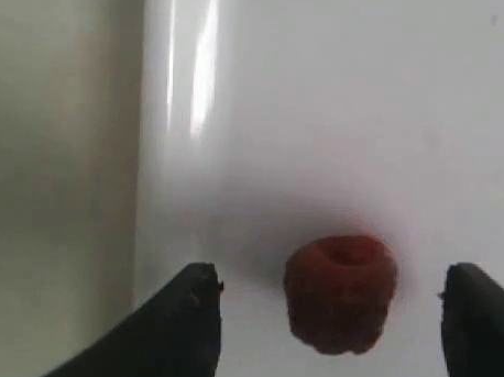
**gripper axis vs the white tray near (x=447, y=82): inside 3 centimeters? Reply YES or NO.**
NO

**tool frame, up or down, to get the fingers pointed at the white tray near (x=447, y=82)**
up

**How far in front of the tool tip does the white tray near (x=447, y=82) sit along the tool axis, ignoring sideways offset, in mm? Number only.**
22

